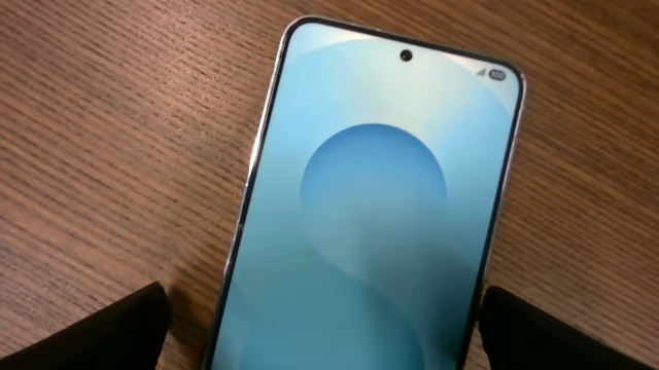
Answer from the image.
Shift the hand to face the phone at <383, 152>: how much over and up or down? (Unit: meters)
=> Right 0.017 m; up 0.037 m.
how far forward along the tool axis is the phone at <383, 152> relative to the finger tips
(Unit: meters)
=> 0.023 m.
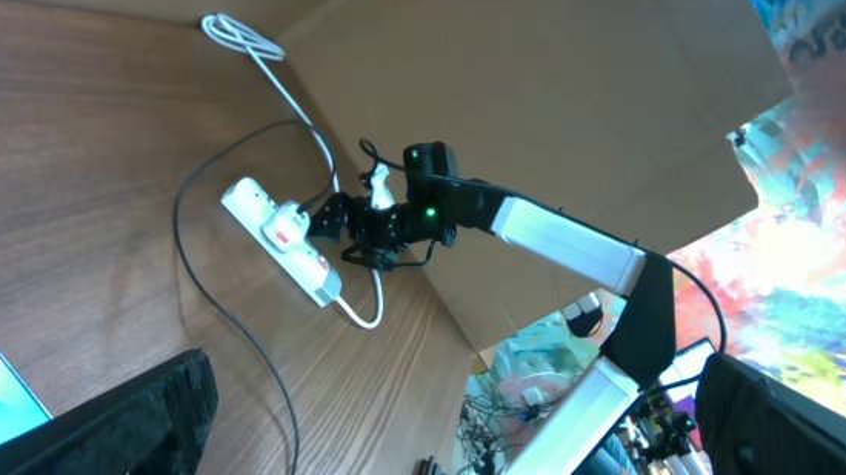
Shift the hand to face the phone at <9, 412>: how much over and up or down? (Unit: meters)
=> Left 0.302 m; down 0.200 m.
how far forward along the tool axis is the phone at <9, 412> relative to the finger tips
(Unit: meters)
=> 0.161 m.
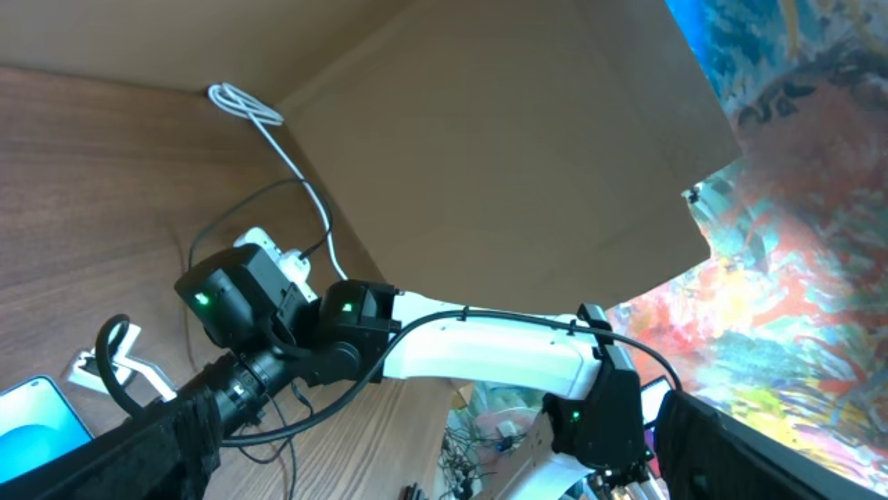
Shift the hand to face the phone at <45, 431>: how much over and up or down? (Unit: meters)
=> Left 0.306 m; down 0.202 m.
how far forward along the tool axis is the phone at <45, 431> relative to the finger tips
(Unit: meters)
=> 0.174 m.
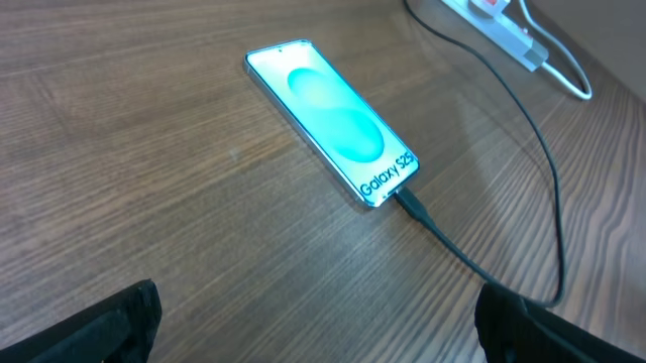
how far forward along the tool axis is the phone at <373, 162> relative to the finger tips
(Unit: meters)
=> 0.147 m.
